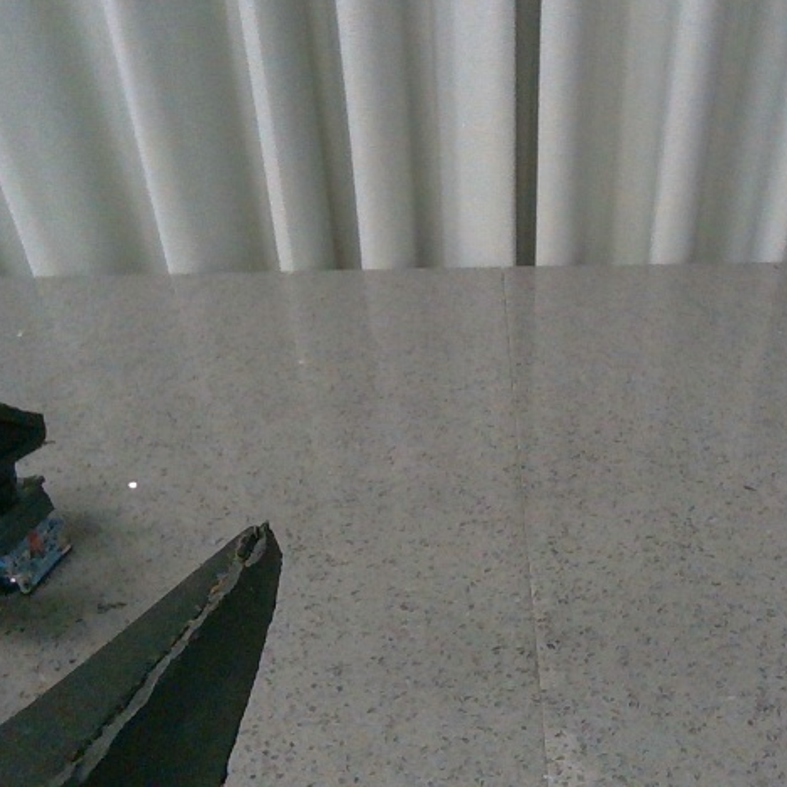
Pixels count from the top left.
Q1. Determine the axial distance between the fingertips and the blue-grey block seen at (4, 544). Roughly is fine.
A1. 5 inches forward.

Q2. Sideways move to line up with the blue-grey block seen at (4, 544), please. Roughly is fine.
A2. 8 inches left.

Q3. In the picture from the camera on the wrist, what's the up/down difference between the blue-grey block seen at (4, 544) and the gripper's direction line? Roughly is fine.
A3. I'd say 5 inches down.

